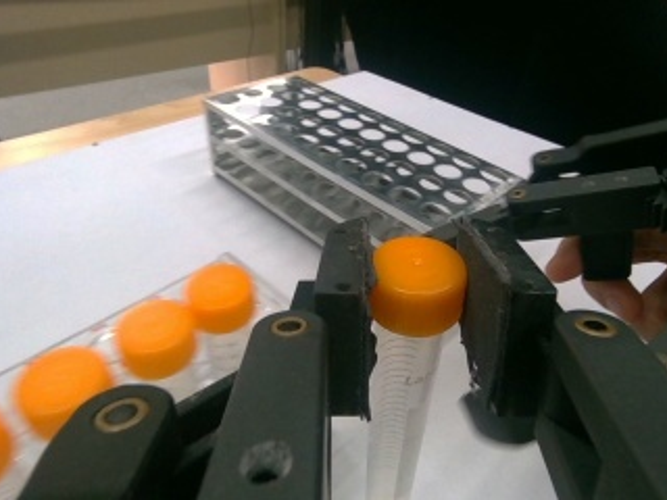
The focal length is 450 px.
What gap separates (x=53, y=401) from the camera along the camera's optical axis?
0.109m

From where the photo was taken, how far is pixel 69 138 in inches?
19.96

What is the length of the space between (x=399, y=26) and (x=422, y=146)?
1222 mm

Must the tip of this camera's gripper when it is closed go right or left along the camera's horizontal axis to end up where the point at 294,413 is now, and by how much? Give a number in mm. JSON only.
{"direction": "left", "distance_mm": 23}

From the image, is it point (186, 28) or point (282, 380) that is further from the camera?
point (186, 28)

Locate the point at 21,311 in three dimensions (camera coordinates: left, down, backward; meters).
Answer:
(0.190, 0.038, -0.290)

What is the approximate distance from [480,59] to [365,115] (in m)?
0.996

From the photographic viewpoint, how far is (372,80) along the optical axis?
655 mm

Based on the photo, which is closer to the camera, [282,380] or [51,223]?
[282,380]

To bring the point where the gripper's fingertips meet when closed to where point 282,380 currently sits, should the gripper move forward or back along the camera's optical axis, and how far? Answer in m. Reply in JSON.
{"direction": "back", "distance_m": 0.050}

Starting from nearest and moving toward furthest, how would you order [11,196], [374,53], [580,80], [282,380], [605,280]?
[282,380] < [605,280] < [11,196] < [580,80] < [374,53]

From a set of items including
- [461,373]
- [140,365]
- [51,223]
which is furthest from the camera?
[51,223]

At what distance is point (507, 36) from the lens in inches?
43.51

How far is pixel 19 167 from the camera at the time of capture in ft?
1.367

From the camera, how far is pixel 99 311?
0.293m

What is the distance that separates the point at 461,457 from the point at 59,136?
0.515 metres

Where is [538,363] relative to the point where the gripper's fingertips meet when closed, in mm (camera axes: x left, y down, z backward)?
(-18, 18, 34)

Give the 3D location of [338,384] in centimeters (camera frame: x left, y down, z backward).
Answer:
(-0.1, 2.4, -8.1)

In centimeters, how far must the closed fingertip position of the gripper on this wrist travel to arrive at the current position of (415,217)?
15.2

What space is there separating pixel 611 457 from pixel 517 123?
4.197ft

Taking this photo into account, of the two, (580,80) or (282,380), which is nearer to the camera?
(282,380)

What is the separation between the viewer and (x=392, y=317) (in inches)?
3.65

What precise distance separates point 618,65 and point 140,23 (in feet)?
4.640

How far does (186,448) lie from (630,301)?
178mm

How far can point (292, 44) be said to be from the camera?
1885 mm

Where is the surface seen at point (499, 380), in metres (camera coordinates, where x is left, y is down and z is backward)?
(-0.030, 0.023, -0.079)

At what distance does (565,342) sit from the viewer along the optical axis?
2.56 inches
